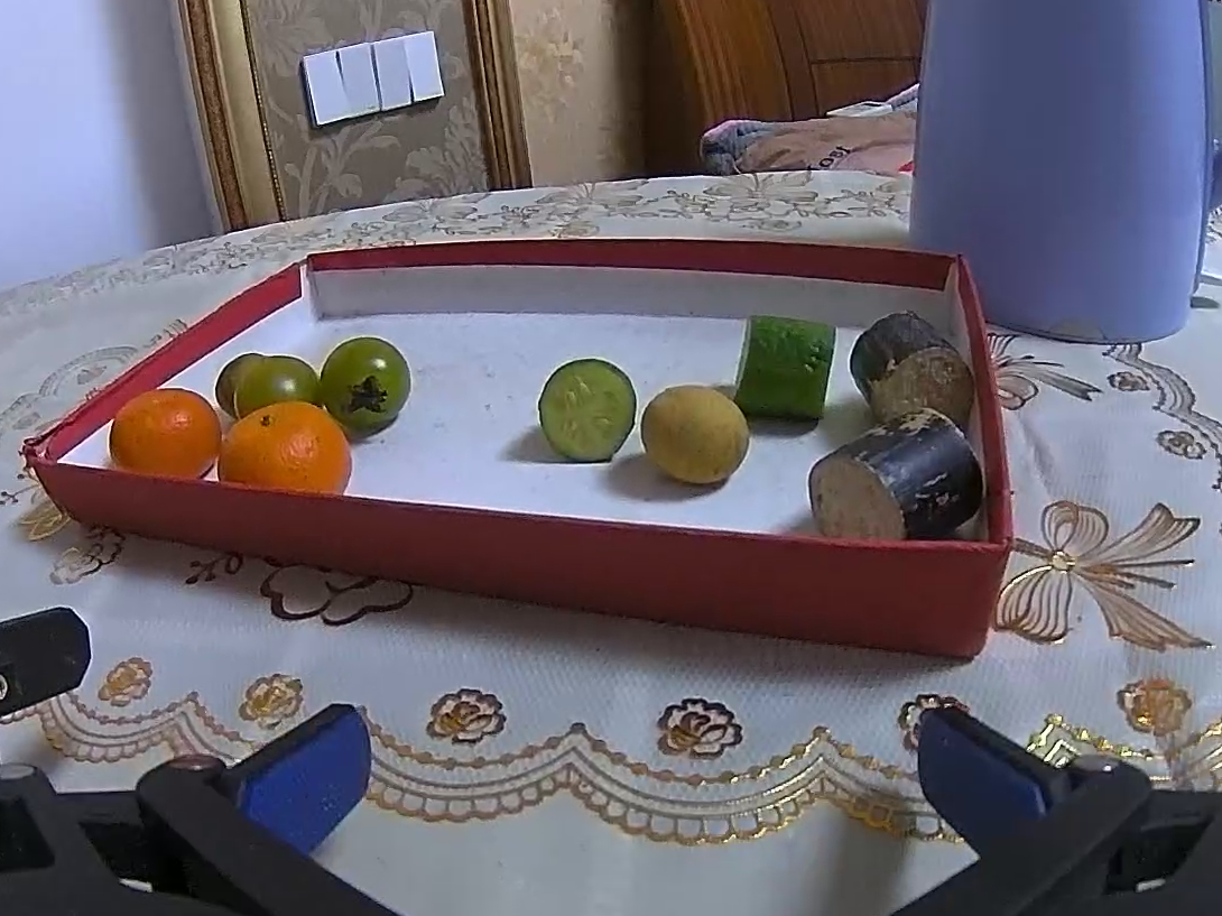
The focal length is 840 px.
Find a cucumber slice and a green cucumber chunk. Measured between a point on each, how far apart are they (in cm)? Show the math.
Cucumber slice: at (589, 397), depth ≈ 25.6 cm
Green cucumber chunk: at (788, 357), depth ≈ 26.1 cm
Difference in the image plane ≈ 6.5 cm
Depth difference = 26.1 - 25.6 = 0.5 cm
Total distance = √(difference in the image plane² + depth difference²) = √(6.5² + 0.5²) = 6.5 cm
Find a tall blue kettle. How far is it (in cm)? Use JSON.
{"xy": [1068, 165], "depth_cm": 29.6}
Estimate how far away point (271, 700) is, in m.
0.19
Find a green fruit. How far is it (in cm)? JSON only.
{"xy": [364, 382], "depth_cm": 28.4}
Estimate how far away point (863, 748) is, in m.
0.17
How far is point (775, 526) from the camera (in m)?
0.23
